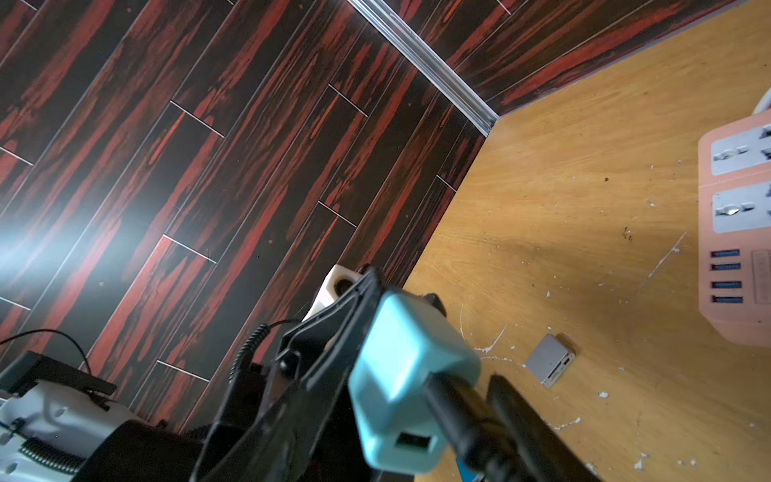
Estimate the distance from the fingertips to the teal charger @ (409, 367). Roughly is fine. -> I estimate 3 cm.
